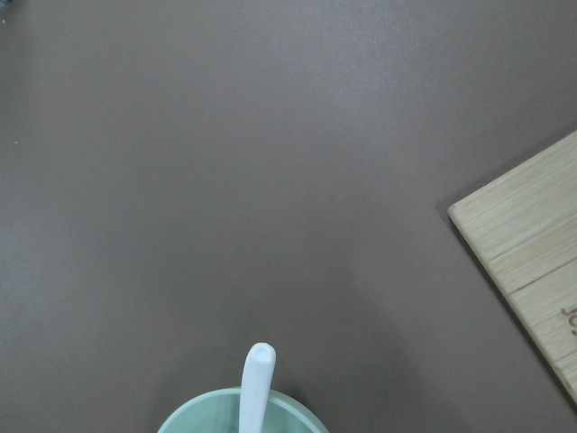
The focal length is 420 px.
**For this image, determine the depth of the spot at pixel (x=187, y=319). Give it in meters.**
0.327 m

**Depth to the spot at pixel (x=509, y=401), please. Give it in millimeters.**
261 mm

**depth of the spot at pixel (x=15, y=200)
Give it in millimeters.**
385 mm

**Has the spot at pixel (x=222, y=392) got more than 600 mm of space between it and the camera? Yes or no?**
no

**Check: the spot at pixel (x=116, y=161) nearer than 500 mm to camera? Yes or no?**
yes

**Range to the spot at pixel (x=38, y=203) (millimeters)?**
378 mm

